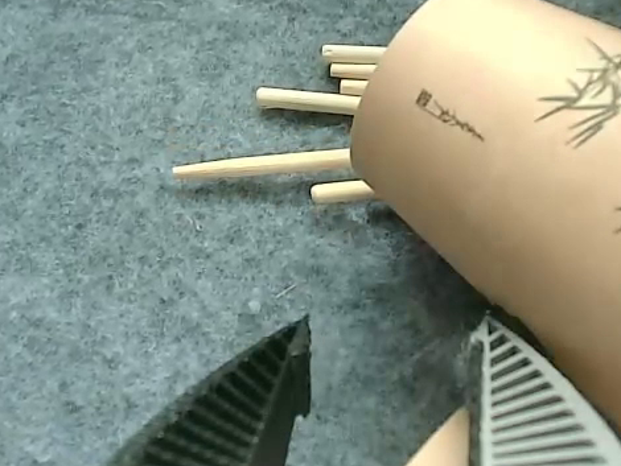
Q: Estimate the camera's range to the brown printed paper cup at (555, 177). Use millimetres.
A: Its depth is about 97 millimetres.
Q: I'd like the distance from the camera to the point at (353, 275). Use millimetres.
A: Maybe 167 millimetres.
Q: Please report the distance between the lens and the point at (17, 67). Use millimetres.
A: I'd say 207 millimetres.
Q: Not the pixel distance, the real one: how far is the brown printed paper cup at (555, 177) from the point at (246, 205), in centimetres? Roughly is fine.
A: It's about 10 centimetres.
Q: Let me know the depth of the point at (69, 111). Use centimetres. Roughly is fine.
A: I'd say 20 centimetres.
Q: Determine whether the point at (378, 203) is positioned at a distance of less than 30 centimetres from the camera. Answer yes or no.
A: Yes
